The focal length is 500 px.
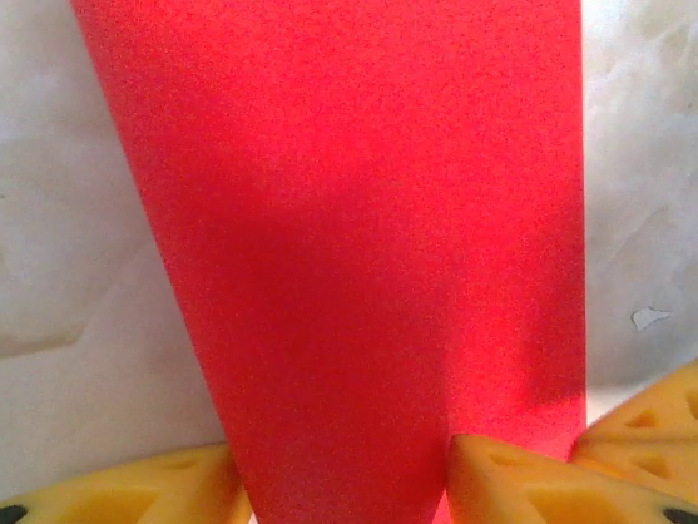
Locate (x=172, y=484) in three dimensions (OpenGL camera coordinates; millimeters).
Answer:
(-26, -32, -69)

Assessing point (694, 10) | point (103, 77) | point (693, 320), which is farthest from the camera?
point (693, 320)

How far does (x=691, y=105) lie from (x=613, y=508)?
100 millimetres

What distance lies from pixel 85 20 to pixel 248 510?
87 mm

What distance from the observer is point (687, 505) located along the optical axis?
0.214 ft

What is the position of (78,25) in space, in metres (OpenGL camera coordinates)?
(-0.034, 0.030, -0.062)

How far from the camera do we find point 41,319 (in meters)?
0.069

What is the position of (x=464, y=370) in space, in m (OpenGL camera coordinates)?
(0.024, -0.023, -0.103)

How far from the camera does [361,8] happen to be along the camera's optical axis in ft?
0.249

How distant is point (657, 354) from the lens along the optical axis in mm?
142

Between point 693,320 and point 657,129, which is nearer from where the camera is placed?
point 657,129

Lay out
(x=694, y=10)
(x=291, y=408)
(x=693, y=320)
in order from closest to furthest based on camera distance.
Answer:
1. (x=291, y=408)
2. (x=694, y=10)
3. (x=693, y=320)

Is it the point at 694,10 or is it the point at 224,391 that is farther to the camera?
the point at 694,10

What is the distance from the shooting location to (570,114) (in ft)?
0.333

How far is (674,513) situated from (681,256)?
0.092 meters

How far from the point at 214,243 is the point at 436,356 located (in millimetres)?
50

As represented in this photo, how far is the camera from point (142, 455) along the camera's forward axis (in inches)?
3.17

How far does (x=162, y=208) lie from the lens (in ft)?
0.229

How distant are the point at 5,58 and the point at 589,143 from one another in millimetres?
105

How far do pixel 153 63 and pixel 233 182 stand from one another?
0.019m

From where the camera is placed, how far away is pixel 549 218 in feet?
0.348

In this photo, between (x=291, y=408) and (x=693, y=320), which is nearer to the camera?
(x=291, y=408)

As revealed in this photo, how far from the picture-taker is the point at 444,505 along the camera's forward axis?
0.107m
